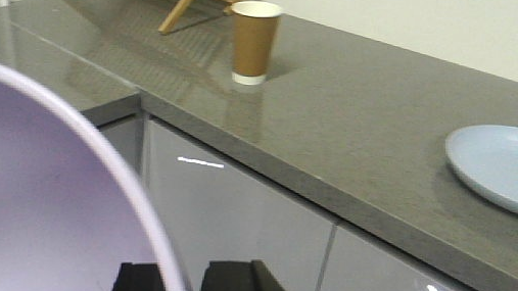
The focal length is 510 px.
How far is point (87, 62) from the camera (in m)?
1.013
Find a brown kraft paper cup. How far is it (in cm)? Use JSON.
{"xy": [255, 17], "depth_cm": 86.4}
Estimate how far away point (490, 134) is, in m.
0.773
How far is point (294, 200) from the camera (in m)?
0.753
